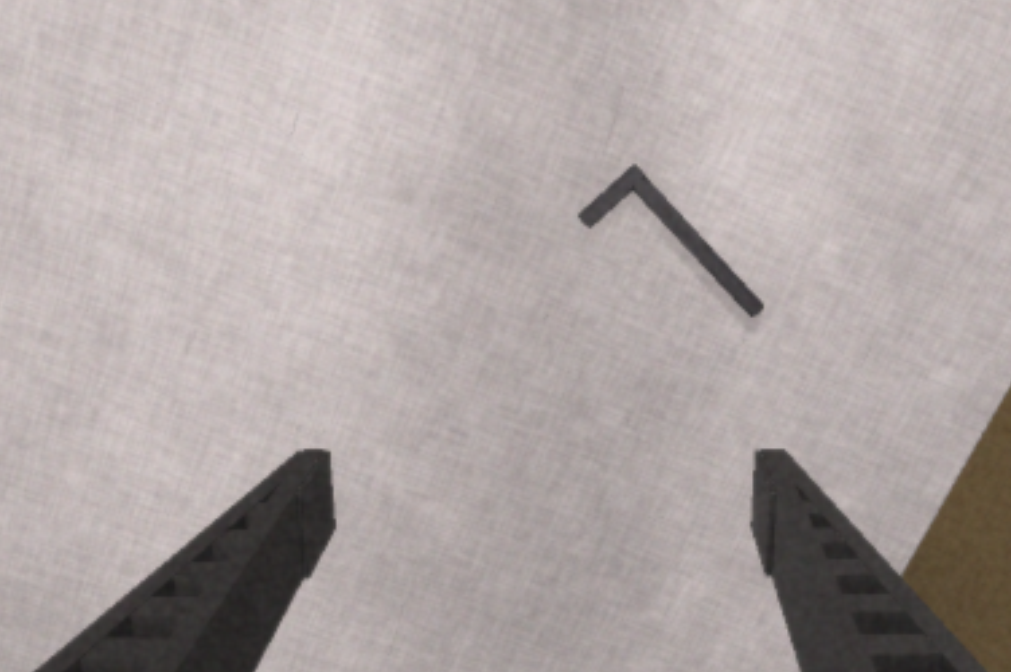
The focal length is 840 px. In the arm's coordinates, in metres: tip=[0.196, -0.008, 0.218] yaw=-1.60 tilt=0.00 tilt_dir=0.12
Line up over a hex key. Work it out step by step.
Hex key: pixel (676, 227)
Spot straight below the gripper: (574, 242)
Offset right in the picture ~ 0.040 m
Offset up in the picture ~ 0.008 m
Picture right, in the arm's axes = (cos(yaw), sin(yaw)) = (cos(-1.60), sin(-1.60)) = (-0.029, -1.000)
Picture up, in the arm's axes = (-sin(yaw), cos(yaw)) = (1.000, -0.029)
Move = offset right * picture right + offset up * picture up = 0.040 * (-0.029, -1.000) + 0.008 * (1.000, -0.029) = (0.007, -0.040) m
Target = tip + move = (0.196, -0.008) + (0.007, -0.040) = (0.203, -0.048) m
Distance to move = sqrt(0.007**2 + (-0.040)**2) = 0.041 m
Lined up to begin with (within 0.02 m)? 0.041 >= 0.02, so no
